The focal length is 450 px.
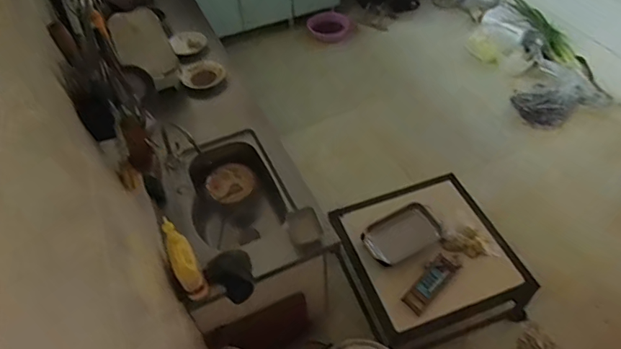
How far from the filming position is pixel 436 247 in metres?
1.953

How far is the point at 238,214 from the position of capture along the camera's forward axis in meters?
1.890

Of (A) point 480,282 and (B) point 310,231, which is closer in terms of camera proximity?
(B) point 310,231

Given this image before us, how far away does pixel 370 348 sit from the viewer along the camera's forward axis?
169.1cm

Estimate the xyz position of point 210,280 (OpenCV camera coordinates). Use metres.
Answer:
(-0.320, 0.338, 1.438)

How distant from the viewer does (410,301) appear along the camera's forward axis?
1827 mm

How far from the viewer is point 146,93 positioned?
4.995 ft

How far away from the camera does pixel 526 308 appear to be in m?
2.040

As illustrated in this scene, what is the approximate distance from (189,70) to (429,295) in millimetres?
1525

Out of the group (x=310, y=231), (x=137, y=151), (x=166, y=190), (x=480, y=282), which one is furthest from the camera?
(x=480, y=282)

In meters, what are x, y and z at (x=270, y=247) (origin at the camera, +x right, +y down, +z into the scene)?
(-0.154, 0.281, 1.724)

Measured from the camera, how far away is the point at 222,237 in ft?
5.686

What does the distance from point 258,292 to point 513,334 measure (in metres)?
1.205

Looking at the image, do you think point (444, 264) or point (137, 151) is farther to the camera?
point (444, 264)

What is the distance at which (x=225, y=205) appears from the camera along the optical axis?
1876mm

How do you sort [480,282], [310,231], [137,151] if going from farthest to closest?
1. [480,282]
2. [310,231]
3. [137,151]

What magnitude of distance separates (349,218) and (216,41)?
1158 millimetres

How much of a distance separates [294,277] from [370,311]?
0.469m

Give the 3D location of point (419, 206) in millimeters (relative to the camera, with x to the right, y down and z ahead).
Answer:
(497, 146, 2043)

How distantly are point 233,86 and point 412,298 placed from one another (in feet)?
4.022

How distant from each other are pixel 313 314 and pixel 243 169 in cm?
66.6

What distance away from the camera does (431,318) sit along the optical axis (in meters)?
1.800
